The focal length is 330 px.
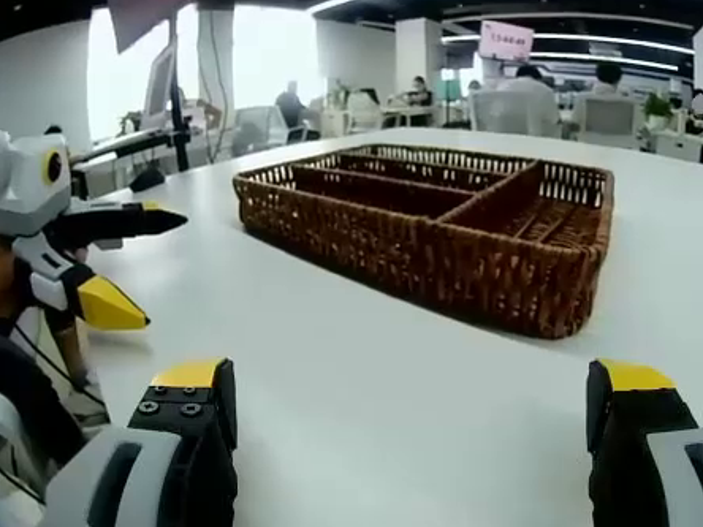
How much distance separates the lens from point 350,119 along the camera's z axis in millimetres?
3636

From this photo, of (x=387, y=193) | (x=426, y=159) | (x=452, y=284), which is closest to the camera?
(x=452, y=284)

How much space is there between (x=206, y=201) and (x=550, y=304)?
0.46 m

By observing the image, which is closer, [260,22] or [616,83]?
[616,83]

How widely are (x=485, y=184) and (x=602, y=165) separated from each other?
1.532 feet

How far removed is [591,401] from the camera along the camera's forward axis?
0.09 metres

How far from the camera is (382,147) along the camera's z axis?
488 mm

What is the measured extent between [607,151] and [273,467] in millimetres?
1025

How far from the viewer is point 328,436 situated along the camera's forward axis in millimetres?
127

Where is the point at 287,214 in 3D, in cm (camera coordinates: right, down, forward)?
(-5.5, -4.1, 28.1)

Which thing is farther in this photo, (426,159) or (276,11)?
(276,11)

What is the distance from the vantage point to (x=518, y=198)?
0.29 m

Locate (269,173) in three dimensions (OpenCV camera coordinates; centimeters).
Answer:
(-9.9, -10.4, 38.1)

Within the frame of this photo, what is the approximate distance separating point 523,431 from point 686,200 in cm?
52.5

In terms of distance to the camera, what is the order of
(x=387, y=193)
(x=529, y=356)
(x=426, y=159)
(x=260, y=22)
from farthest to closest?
(x=260, y=22)
(x=426, y=159)
(x=387, y=193)
(x=529, y=356)

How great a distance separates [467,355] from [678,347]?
130 mm

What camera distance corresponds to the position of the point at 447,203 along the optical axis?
263 millimetres

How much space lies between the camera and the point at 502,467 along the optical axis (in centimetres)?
10.0

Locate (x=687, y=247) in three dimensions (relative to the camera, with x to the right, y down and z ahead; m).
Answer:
(0.329, -0.002, 0.207)

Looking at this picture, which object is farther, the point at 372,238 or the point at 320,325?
the point at 372,238

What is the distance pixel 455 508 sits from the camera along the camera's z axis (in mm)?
90

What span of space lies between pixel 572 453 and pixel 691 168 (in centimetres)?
98.5

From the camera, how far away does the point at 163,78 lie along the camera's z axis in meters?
0.75
